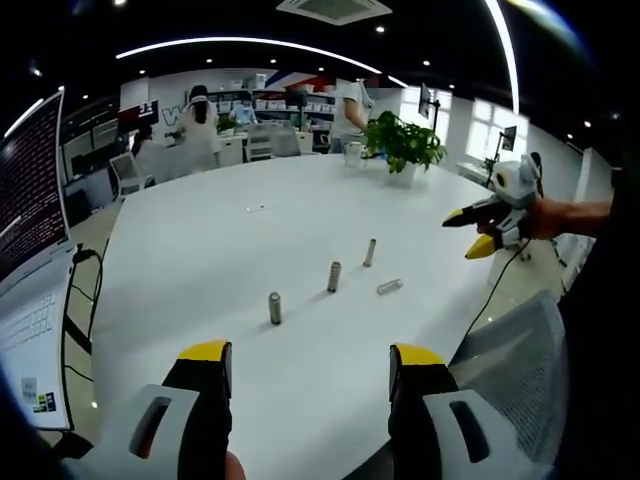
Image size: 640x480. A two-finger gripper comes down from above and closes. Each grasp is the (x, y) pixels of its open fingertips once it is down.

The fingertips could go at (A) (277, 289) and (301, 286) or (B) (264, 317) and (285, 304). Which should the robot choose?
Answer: B

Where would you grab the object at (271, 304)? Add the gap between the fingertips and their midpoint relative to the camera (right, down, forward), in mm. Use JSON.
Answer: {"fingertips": [[261, 312], [288, 309]], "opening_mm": 37, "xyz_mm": [-53, 83, 275]}

